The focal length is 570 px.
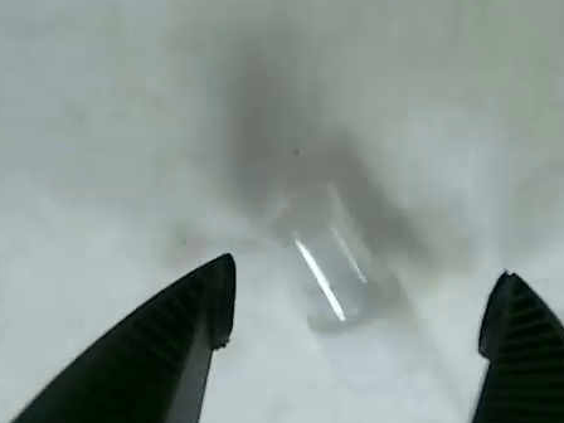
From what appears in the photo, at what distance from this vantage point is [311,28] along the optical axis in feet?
0.373

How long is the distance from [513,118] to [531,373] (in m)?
0.052

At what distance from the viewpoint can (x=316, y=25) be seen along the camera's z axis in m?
0.113

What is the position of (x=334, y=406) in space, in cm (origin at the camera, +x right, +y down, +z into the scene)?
(1.4, 5.3, 15.8)

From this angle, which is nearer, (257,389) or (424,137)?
(424,137)

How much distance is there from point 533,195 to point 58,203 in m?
0.108

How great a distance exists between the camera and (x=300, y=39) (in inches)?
4.52

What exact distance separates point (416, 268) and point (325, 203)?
2.7 centimetres

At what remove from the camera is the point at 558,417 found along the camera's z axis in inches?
3.36

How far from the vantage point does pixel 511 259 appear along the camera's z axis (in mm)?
134

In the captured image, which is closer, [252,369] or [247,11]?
[247,11]

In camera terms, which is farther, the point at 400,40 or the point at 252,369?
the point at 252,369

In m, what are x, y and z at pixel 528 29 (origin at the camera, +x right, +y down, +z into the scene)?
(0.047, -0.035, 0.111)

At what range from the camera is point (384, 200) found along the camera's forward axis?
0.129 metres

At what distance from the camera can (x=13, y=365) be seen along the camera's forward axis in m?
0.159

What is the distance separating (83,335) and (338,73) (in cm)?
9.6

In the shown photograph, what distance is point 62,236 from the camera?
13.9cm

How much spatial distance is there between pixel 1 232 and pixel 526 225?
4.90 inches

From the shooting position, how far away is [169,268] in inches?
5.57

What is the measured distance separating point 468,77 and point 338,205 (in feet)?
0.126

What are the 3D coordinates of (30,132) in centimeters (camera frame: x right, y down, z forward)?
(-5.7, -1.8, 12.8)
